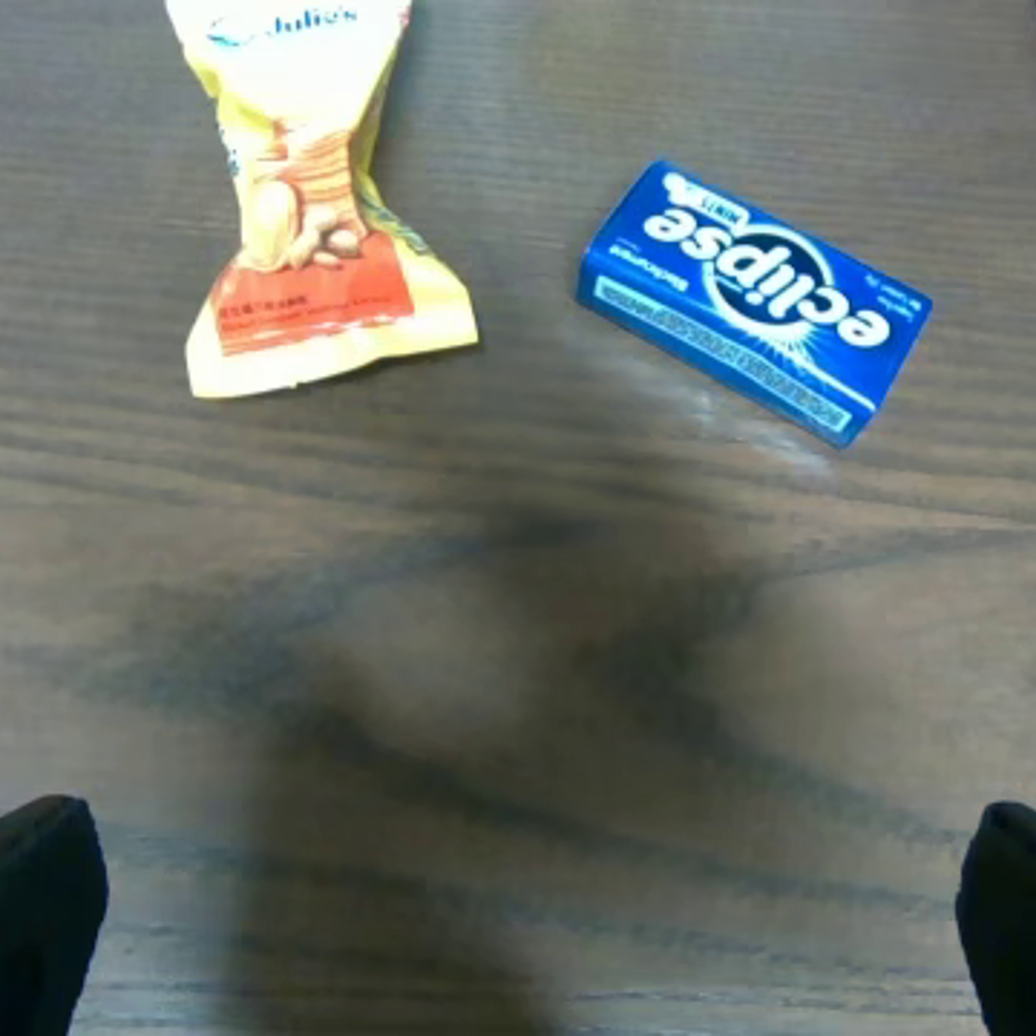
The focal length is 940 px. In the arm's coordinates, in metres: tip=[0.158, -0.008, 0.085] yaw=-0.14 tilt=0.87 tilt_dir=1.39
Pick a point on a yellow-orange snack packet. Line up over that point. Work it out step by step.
Yellow-orange snack packet: pixel (335, 297)
Where the gripper would land: (495, 885)
Error right in the image ≈ -0.039 m
Error up in the image ≈ 0.122 m
Image right, in the arm's axes = (cos(yaw), sin(yaw)) = (cos(-0.14), sin(-0.14)) = (0.990, -0.140)
Image up, in the arm's axes = (-sin(yaw), cos(yaw)) = (0.140, 0.990)
Move = error right * image right + error up * image up = -0.039 * (0.990, -0.140) + 0.122 * (0.140, 0.990) = (-0.022, 0.126) m
Goal = tip + move = (0.158, -0.008) + (-0.022, 0.126) = (0.136, 0.118) m
Length of the move = sqrt((-0.022)^2 + 0.126^2) = 0.128 m
Lined up before moving (within 0.02 m)? 0.128 >= 0.02, so no
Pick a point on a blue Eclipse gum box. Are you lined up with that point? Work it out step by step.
Blue Eclipse gum box: pixel (720, 283)
Where the gripper would land: (495, 885)
Error right in the image ≈ 0.048 m
Error up in the image ≈ 0.129 m
Image right, in the arm's axes = (cos(yaw), sin(yaw)) = (cos(-0.14), sin(-0.14)) = (0.990, -0.140)
Image up, in the arm's axes = (-sin(yaw), cos(yaw)) = (0.140, 0.990)
Move = error right * image right + error up * image up = 0.048 * (0.990, -0.140) + 0.129 * (0.140, 0.990) = (0.066, 0.121) m
Goal = tip + move = (0.158, -0.008) + (0.066, 0.121) = (0.224, 0.113) m
Length of the move = sqrt(0.066^2 + 0.121^2) = 0.138 m
Lined up (within 0.02 m)? 0.138 >= 0.02, so no
